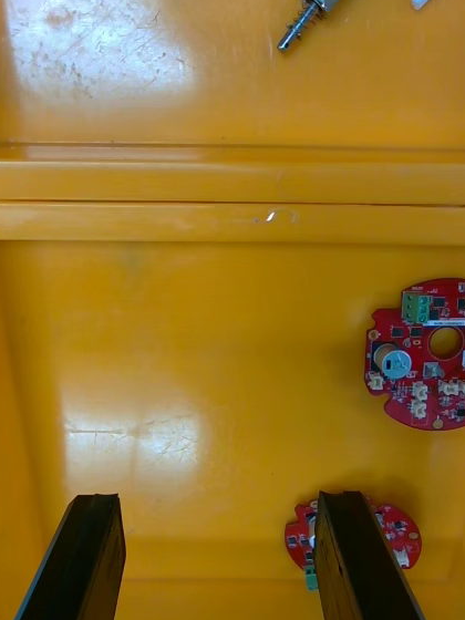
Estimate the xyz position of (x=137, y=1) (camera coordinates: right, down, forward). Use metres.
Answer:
(-0.044, -0.142, 0.194)

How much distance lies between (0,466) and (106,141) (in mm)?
199

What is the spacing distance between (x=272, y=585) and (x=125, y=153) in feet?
1.041

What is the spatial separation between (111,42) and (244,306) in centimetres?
14.8

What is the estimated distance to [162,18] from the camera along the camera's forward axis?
0.197 meters

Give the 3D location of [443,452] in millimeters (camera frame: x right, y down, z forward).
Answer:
(138, 93, 288)

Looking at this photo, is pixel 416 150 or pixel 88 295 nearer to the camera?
pixel 416 150

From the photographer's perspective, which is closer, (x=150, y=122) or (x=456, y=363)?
(x=150, y=122)

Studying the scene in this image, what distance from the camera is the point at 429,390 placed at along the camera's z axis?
0.838ft

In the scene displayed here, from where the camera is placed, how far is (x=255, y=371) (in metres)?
0.264

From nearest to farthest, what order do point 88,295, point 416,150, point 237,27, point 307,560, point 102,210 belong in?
point 102,210 < point 237,27 < point 416,150 < point 88,295 < point 307,560

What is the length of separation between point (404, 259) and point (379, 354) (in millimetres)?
54

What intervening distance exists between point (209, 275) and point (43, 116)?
11.6cm

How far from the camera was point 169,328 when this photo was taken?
252 mm

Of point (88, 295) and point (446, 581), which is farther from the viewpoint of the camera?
point (446, 581)

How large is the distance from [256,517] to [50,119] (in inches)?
11.03

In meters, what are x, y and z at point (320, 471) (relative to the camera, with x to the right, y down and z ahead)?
(0.058, 0.107, 0.293)

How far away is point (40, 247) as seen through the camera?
0.763 ft

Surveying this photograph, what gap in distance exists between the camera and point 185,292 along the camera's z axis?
0.802 ft

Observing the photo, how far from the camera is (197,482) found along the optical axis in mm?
294

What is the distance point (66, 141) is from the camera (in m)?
0.216

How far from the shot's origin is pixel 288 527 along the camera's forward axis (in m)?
0.308

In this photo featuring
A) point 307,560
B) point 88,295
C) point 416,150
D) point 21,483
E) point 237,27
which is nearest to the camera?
point 237,27
